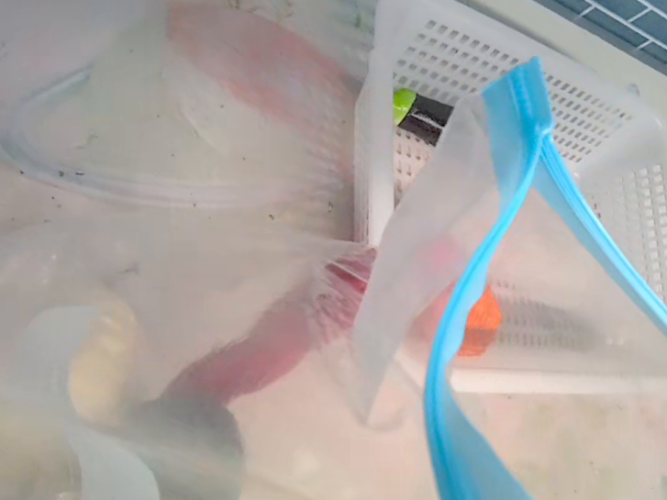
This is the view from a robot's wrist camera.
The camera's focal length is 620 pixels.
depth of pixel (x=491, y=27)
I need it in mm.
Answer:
456 mm
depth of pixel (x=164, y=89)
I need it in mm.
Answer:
456 mm
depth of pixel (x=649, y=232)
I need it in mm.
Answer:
556 mm
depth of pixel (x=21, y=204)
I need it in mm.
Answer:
404 mm
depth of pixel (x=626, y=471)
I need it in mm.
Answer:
574 mm
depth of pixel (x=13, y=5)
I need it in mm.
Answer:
428 mm
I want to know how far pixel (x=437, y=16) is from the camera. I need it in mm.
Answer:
445 mm
